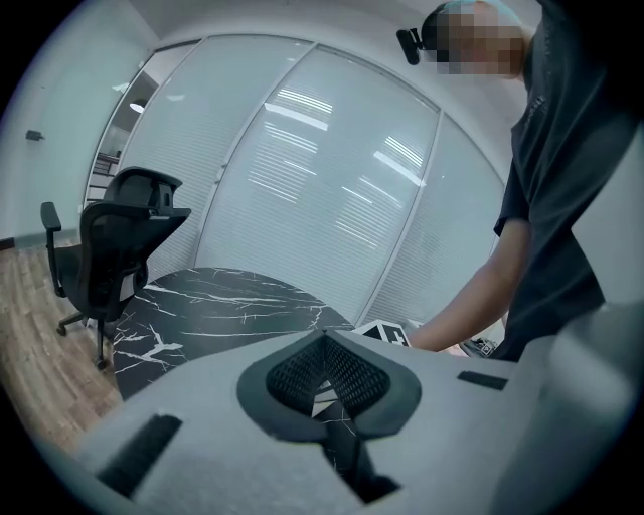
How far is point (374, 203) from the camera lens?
0.819m

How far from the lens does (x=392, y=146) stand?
77.1cm

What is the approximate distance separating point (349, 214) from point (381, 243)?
10.28 inches

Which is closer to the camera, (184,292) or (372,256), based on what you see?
(184,292)

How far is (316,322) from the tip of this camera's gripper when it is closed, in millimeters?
518

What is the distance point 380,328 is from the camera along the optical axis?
7.57 inches

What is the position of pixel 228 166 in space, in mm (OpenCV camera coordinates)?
(-515, -496, 688)

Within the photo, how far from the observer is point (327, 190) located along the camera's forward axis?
77.7cm

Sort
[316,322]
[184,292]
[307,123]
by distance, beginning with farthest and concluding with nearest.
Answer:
1. [307,123]
2. [316,322]
3. [184,292]

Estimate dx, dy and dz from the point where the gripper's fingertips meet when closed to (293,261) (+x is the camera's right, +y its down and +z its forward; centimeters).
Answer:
(-16.7, -2.7, 71.0)

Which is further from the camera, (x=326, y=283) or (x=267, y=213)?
(x=326, y=283)

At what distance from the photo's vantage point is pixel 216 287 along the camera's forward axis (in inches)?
19.07

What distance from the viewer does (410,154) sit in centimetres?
79.0

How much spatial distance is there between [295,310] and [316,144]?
2.801 ft

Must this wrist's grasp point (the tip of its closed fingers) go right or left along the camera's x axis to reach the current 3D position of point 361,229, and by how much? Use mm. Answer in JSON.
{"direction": "right", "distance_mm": 214}

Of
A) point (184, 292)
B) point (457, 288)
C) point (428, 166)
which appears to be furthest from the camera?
point (457, 288)

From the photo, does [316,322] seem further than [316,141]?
No

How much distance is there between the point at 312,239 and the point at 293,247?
112mm

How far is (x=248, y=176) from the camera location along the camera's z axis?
2.342 feet

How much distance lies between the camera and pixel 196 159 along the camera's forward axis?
642 millimetres

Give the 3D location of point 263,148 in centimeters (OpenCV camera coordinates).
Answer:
(-32.3, -59.0, 69.5)

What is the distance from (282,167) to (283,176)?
52 millimetres

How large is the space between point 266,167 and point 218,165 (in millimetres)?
279

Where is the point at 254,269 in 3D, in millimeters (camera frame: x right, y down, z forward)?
(-381, 71, 802)

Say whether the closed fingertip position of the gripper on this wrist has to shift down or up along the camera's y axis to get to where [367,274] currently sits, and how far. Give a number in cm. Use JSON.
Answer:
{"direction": "down", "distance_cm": 5.4}

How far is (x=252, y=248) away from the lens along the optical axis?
0.782m

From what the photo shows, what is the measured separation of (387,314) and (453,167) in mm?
1209
